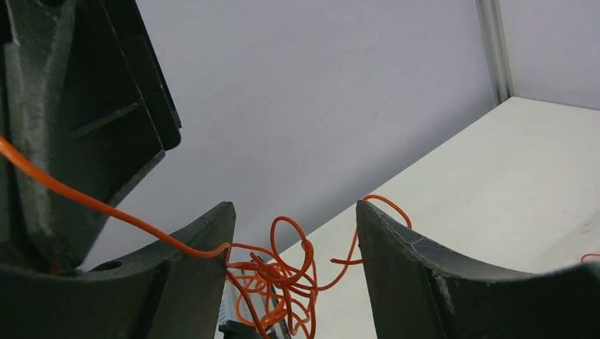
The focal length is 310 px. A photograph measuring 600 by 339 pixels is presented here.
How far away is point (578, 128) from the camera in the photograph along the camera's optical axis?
0.578 m

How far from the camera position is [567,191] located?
489 mm

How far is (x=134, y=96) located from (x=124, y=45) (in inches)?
0.84

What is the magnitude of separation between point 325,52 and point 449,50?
0.973ft

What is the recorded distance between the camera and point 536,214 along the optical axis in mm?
485

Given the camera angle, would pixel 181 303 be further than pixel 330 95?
No

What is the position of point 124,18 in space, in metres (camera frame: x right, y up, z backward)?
(-0.075, 0.065, -0.132)

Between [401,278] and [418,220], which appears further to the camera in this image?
[418,220]

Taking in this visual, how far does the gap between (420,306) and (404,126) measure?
2.327 ft

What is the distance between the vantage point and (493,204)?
1.757ft

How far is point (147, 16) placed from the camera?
0.502 metres

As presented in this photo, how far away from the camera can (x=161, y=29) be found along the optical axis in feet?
1.690

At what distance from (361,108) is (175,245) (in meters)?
0.637

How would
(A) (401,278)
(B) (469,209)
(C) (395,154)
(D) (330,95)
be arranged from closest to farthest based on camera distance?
1. (A) (401,278)
2. (B) (469,209)
3. (D) (330,95)
4. (C) (395,154)

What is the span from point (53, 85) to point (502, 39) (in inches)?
33.35

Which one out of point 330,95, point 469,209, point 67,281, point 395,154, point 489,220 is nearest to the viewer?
point 67,281

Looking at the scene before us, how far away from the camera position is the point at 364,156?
2.395 feet

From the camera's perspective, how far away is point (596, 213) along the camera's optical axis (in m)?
0.444

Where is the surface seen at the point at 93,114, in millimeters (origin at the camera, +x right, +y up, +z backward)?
(-69, 19, -103)

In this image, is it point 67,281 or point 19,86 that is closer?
point 67,281

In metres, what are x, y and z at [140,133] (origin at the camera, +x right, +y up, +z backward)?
(-0.066, 0.015, -0.127)

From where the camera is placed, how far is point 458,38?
691mm

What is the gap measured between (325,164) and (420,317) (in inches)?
25.06
